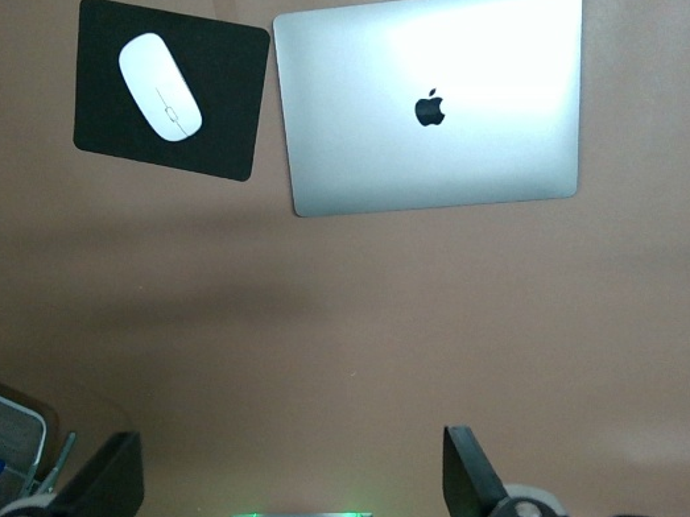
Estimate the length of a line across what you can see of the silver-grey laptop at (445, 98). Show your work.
Actual size ≈ 30.1 cm
Opposite edges: (284, 112), (579, 88)
Size in the image = √((579 − 284)² + (112 − 88)²) = 296 px
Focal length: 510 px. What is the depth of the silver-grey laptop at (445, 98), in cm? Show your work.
Depth = focal length × actual size ÷ size in the image = 510 × 30.1 ÷ 296 = 51.9 cm
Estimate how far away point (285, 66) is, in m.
0.53
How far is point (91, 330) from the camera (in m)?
0.64
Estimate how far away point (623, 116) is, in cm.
52.1
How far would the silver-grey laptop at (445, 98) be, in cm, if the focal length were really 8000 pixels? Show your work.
Depth = focal length × actual size ÷ size in the image = 8000 × 30.1 ÷ 296 = 813.5 cm
